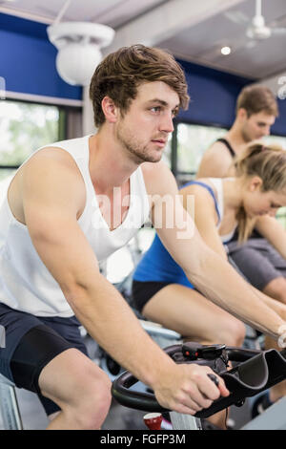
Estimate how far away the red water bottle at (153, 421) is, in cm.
118.2
